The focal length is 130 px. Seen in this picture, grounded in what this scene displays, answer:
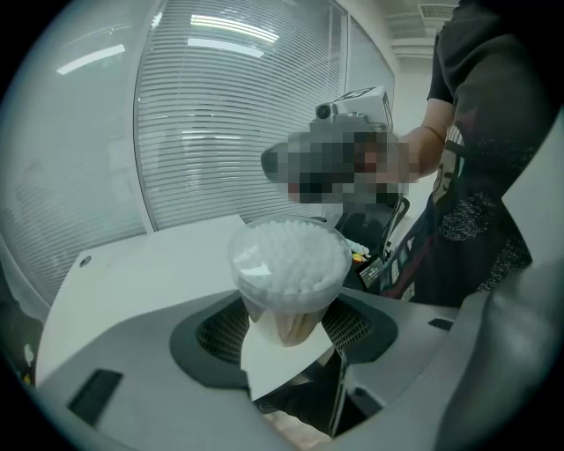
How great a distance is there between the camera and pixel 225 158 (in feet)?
1.627

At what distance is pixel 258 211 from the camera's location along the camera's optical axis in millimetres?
706

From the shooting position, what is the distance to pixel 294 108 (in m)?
0.540

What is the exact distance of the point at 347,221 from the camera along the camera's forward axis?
1.062m

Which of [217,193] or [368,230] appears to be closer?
[217,193]

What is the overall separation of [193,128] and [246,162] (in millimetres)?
258

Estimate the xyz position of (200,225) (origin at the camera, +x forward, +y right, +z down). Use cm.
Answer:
(49.5, -34.0, -0.1)

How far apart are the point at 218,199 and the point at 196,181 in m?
0.125

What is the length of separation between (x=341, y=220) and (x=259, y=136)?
35.81 inches

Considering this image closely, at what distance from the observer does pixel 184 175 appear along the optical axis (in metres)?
0.432

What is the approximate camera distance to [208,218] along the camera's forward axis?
0.565 meters

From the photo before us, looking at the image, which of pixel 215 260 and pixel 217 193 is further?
pixel 217 193

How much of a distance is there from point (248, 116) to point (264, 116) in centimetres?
8.0

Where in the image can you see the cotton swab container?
[290, 264]

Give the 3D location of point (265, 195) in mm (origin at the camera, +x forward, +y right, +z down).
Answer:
(690, -93, -156)

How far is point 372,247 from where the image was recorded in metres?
0.898

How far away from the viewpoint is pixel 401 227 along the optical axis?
0.891 m

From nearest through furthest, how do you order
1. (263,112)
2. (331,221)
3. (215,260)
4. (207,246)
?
1. (215,260)
2. (207,246)
3. (263,112)
4. (331,221)
